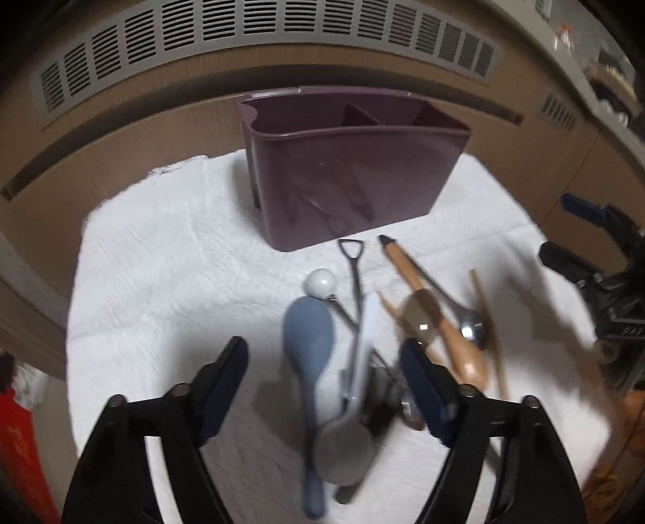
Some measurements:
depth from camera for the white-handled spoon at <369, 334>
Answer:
I'd estimate 17 centimetres.
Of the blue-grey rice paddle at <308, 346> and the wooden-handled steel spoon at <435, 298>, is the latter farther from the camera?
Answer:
Yes
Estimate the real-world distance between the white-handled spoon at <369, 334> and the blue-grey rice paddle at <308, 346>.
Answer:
Best guess: 5 centimetres.
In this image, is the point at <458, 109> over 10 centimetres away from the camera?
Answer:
Yes
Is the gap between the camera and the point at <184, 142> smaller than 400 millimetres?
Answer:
Yes
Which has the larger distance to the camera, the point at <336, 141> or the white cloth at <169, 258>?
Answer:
I think the white cloth at <169, 258>.
